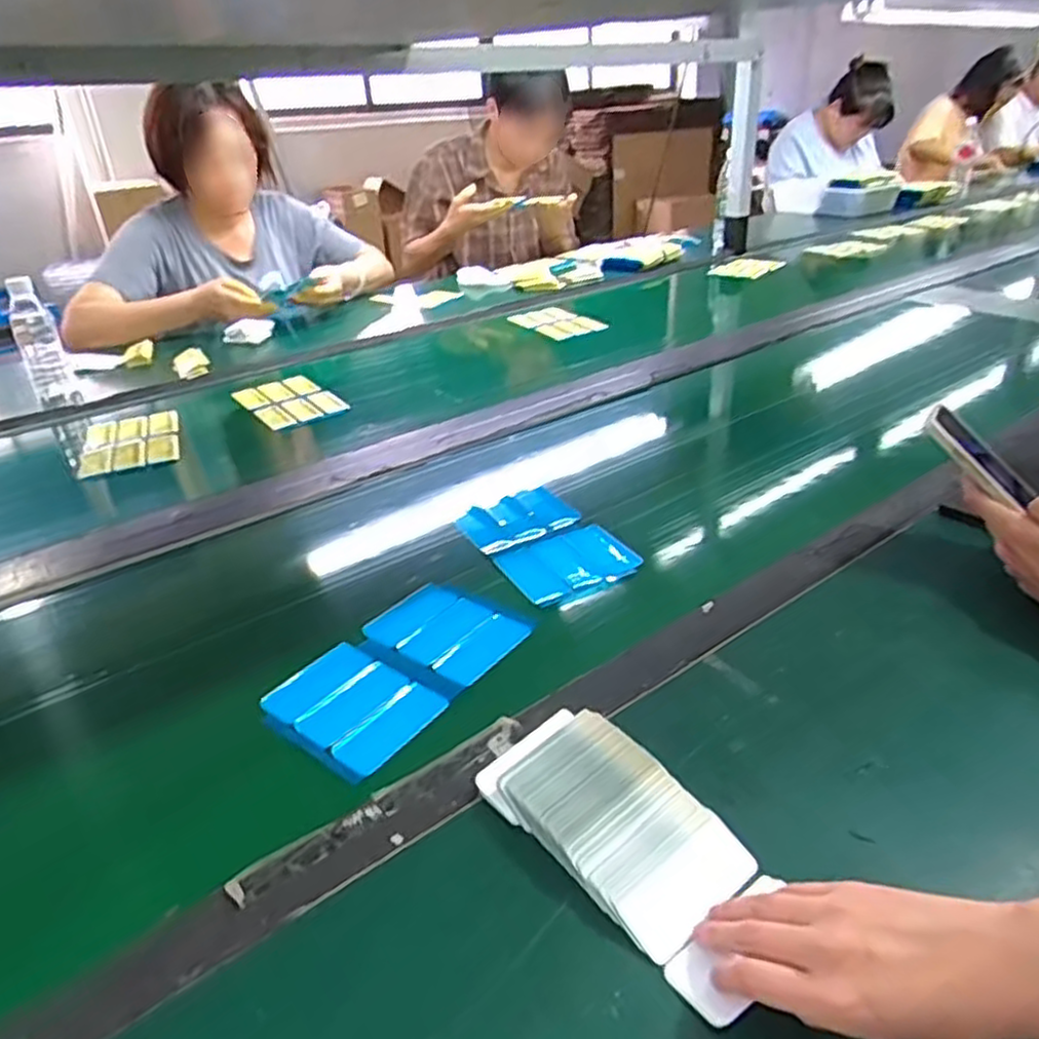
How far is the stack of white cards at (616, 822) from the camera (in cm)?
43.5
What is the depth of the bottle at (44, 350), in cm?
117.8
